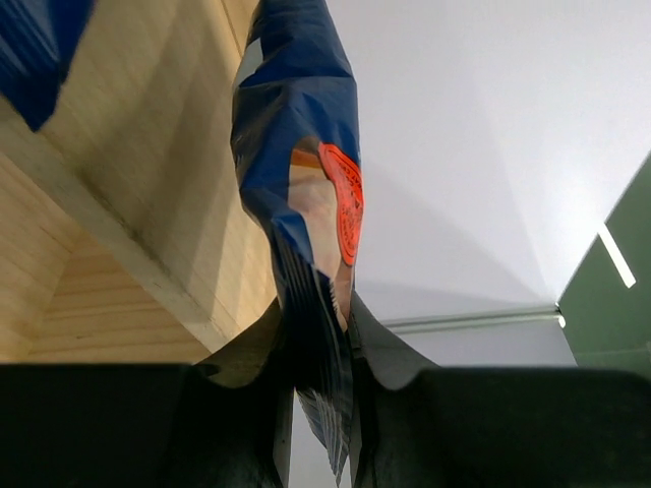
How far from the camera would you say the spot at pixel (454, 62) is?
0.446 m
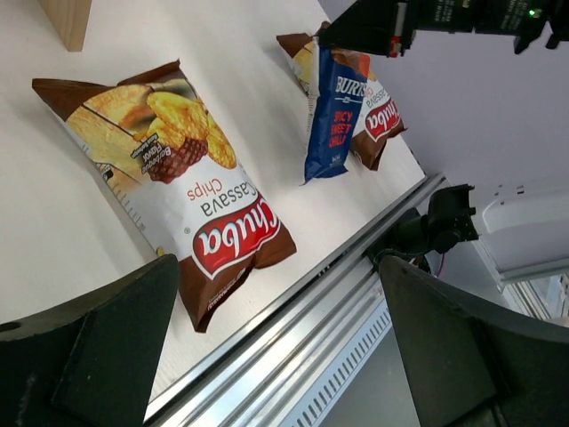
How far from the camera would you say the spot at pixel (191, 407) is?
0.339 m
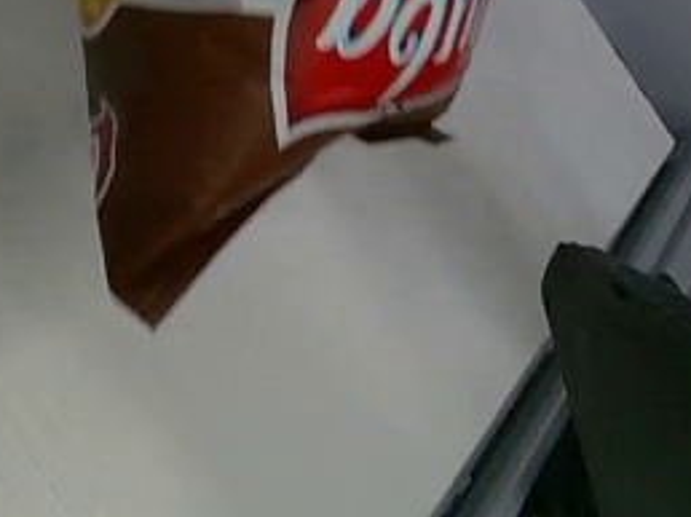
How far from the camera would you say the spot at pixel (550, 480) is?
0.464 m
